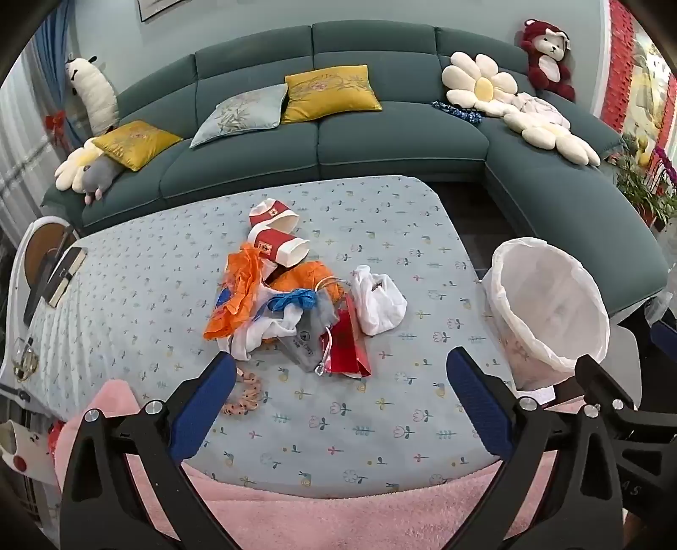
distance camera pixel (372, 204)
Report lengths in meters. No need to be exact.
=> 0.51 m
Next, the distance between pixel (353, 207) and pixel (372, 204). Report lengths in meters. No need to be exact.
=> 0.04 m
Range to pixel (260, 71), in meters? No need to be exact.
=> 1.07 m
Distance of pixel (415, 295) from camera < 0.2 m? Yes or no?
=> no
